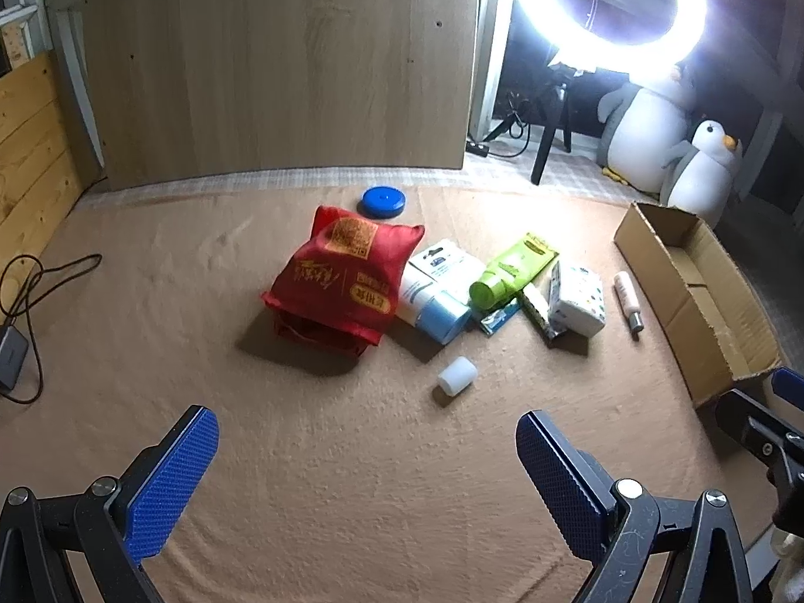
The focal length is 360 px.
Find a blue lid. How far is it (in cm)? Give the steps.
Pixel: (383, 200)
Edges: (361, 202), (405, 202)
Size in pixels = 405 - 361 = 44 px
Physical size ~ 5.0 cm
Distance from the camera = focal length * physical size / size in pixels = 360 * 5.0 / 44 = 40.9 cm
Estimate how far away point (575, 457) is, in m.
0.075
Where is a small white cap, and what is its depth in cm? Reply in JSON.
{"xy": [456, 374], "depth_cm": 26.9}
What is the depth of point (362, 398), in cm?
26.9
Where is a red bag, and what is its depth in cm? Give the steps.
Pixel: (342, 278)
Edges: (314, 344), (360, 215)
Size in pixels = sqrt((360 - 314)**2 + (344 - 215)**2) = 137 px
Physical size ~ 10.9 cm
Distance from the camera = focal length * physical size / size in pixels = 360 * 10.9 / 137 = 28.6 cm
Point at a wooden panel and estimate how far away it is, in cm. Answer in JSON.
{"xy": [279, 43], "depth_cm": 35.6}
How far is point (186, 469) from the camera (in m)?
0.083
